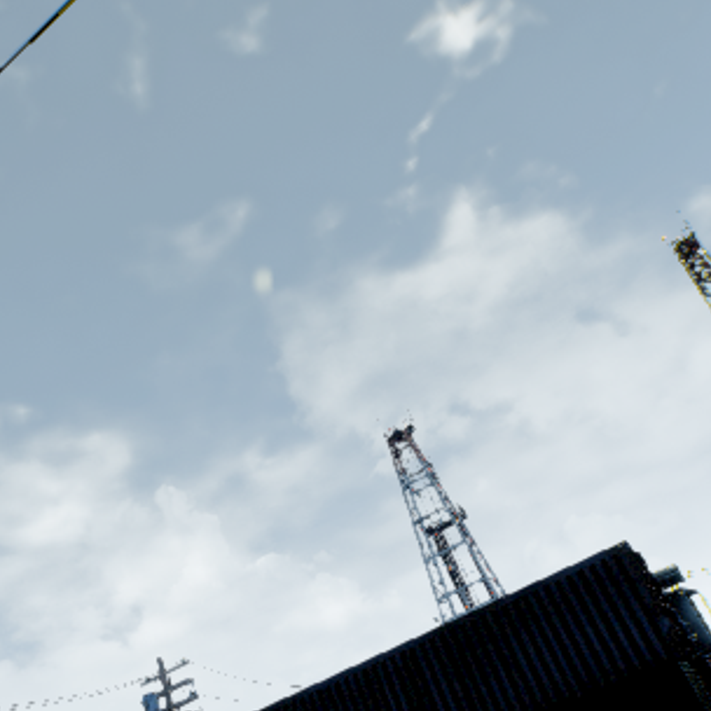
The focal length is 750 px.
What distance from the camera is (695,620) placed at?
31951mm

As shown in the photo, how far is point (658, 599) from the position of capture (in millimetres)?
17143

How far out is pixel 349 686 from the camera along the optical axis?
1949cm

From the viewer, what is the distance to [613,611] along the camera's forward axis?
1750 centimetres
